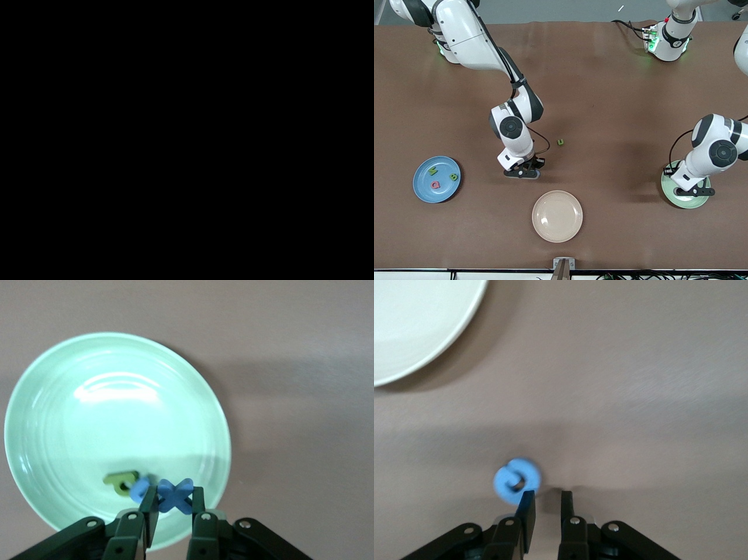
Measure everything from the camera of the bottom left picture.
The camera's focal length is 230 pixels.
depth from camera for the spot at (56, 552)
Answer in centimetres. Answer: Roughly 9.0 cm from the viewpoint.
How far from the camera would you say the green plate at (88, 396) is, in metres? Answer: Roughly 0.211 m.
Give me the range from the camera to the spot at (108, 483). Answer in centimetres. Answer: 21.8 cm from the camera.
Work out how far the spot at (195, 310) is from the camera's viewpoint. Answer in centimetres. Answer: I'd estimate 19.5 cm.
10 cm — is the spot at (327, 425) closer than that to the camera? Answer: No
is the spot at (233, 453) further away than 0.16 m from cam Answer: Yes
